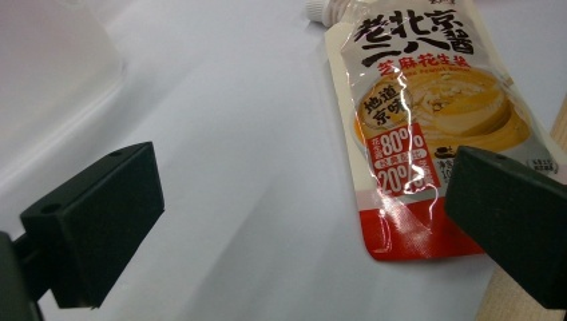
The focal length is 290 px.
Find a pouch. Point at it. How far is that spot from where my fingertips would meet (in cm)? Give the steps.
Where the fingertips would meet: pixel (309, 177), depth ≈ 11.2 cm
Pouch: pixel (413, 126), depth ≈ 12.5 cm
Forward = object depth - fingertip depth = 12.5 - 11.2 = 1.3 cm
Right of the fingertips ≈ 4.6 cm
Down from the fingertips ≈ -2.1 cm
Total distance = sqrt(forward^2 + right^2 + down^2) = sqrt(1.3^2 + 4.6^2 + (-2.1)^2) = 5.2 cm
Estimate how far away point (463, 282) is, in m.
0.110
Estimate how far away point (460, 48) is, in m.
0.144
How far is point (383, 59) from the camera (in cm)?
14.5
